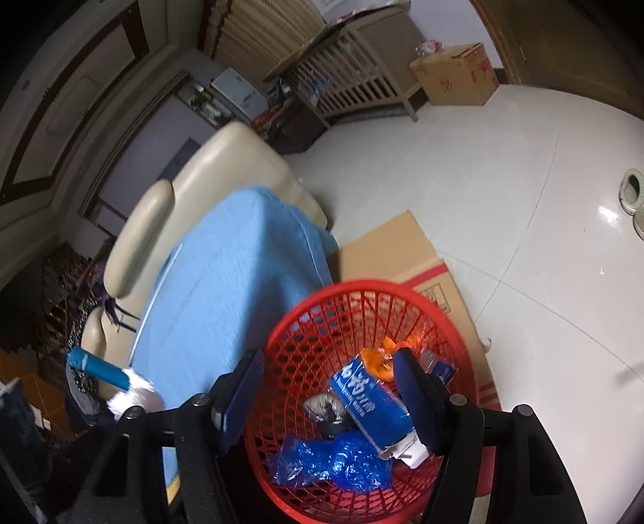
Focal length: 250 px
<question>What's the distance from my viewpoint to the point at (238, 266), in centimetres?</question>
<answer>33.0 centimetres</answer>
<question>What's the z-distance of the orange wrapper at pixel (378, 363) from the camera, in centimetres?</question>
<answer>20.9 centimetres</answer>
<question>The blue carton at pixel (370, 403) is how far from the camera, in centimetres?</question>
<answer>18.4 centimetres</answer>
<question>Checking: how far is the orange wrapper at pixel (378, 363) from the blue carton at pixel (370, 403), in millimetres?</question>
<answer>38 millimetres</answer>
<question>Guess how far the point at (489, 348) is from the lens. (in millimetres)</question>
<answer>266 millimetres</answer>
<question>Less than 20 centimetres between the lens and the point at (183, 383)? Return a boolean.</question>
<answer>False</answer>
